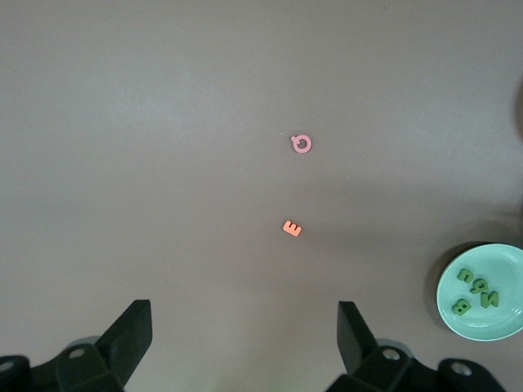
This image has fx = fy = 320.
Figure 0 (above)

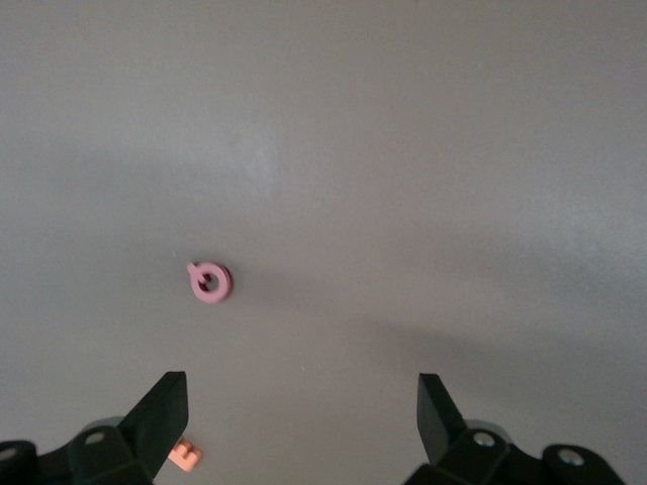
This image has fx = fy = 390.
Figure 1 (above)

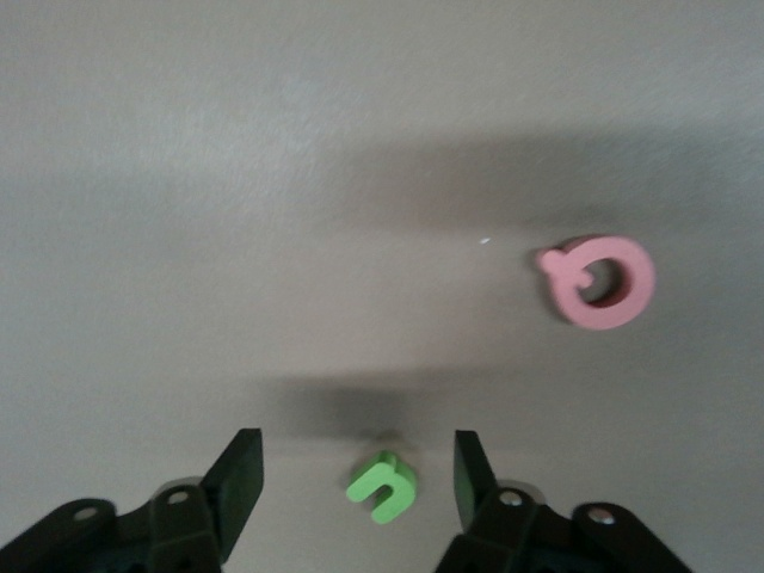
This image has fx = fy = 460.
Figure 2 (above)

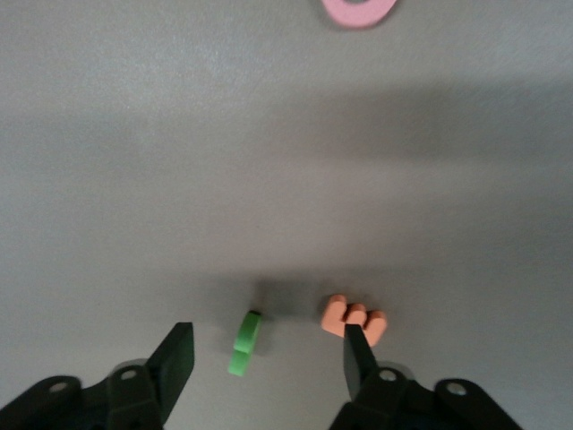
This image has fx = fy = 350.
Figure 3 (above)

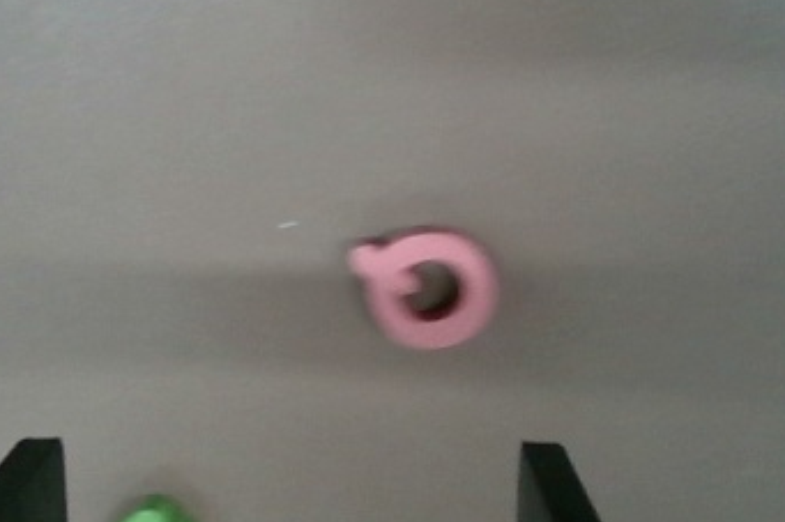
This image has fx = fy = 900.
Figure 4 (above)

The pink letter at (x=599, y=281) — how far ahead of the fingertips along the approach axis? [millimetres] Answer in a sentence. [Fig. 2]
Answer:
Moving straight along its axis, the tool tip reaches the level of the pink letter at (x=599, y=281) after 5 mm.
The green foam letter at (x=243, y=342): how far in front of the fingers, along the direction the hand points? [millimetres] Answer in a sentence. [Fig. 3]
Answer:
The forward distance from the fingertips along the gripper's axis to the green foam letter at (x=243, y=342) is 21 mm.
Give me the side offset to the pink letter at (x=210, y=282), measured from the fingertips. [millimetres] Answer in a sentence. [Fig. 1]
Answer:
To be in line with the pink letter at (x=210, y=282), the fingertips should slide 89 mm to the left.
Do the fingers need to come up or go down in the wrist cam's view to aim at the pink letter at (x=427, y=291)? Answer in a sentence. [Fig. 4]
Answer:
To aim directly at the pink letter at (x=427, y=291), the end effector must shift, in its own camera frame, up.
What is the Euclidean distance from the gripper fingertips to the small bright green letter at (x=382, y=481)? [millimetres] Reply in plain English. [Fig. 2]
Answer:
Distance from the fingertips to the small bright green letter at (x=382, y=481): 27 mm.
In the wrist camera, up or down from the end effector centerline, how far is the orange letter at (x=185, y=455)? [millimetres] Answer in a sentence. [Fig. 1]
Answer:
To bring the jaws onto the orange letter at (x=185, y=455) vertically in the wrist view, the gripper should travel 140 mm down.
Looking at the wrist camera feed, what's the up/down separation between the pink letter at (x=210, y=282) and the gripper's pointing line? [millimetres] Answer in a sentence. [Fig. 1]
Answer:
In the gripper's frame, the pink letter at (x=210, y=282)'s up/down displacement from the approach line is 17 mm up.
